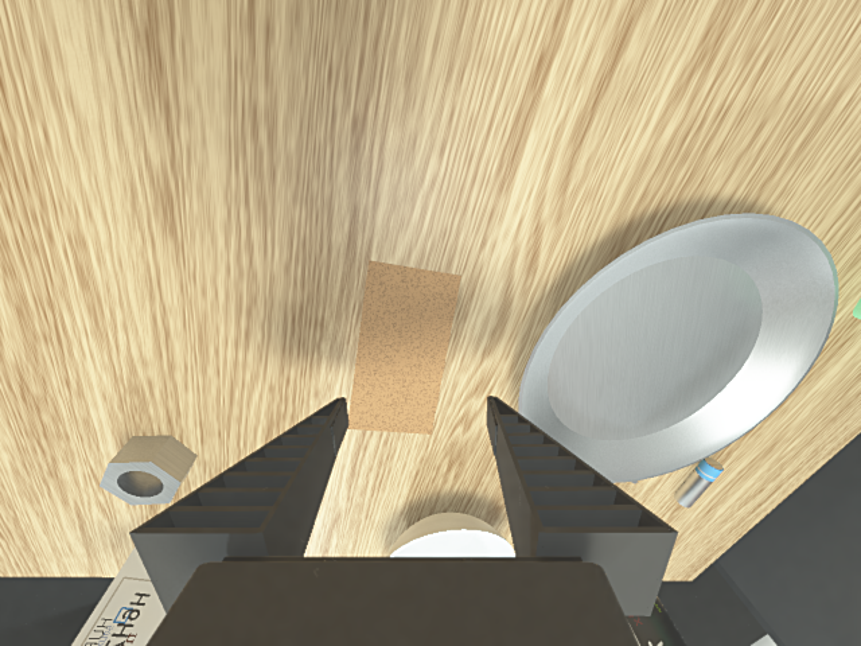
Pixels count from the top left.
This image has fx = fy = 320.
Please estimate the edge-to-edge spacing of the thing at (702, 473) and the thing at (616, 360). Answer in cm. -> Around 4.2cm.
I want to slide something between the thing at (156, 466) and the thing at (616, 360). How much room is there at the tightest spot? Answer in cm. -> Around 21.3cm.
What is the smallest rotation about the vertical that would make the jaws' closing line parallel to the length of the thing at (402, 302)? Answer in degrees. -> Around 77 degrees.
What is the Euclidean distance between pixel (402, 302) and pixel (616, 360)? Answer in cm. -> Around 14.7cm.
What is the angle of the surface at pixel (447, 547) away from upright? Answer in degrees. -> Around 88 degrees.
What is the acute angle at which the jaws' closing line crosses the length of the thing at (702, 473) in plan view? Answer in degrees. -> Around 77 degrees.
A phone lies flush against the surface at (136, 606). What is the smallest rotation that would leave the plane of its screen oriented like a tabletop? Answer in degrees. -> Around 90 degrees.
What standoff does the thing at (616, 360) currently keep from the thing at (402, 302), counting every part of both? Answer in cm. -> Around 4.6cm.
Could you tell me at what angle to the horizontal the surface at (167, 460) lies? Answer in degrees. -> Around 90 degrees.
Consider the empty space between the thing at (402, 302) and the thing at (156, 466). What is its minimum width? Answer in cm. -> Around 11.2cm.
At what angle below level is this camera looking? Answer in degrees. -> Around 61 degrees.
